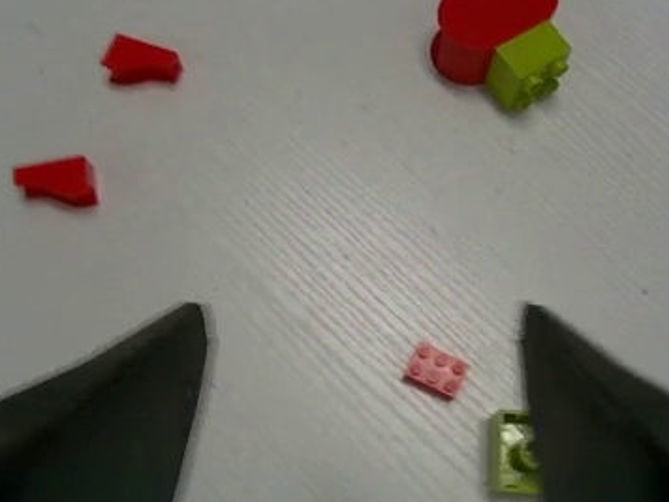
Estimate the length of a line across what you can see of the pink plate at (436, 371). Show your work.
Real size ≈ 2.5 cm
Opposite edges: (410, 358), (462, 384)
Size in pixels = √((462 − 410)² + (384 − 358)²) = 58 px
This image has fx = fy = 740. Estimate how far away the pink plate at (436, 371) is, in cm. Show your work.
Distance = focal length × real size / size in pixels = 740 × 2.5 / 58 = 31.9 cm
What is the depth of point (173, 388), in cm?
12.6
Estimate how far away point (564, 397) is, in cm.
11.1
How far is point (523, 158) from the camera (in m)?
0.359
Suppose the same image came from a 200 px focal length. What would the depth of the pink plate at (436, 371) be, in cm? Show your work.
Distance = focal length × real size / size in pixels = 200 × 2.5 / 58 = 8.6 cm
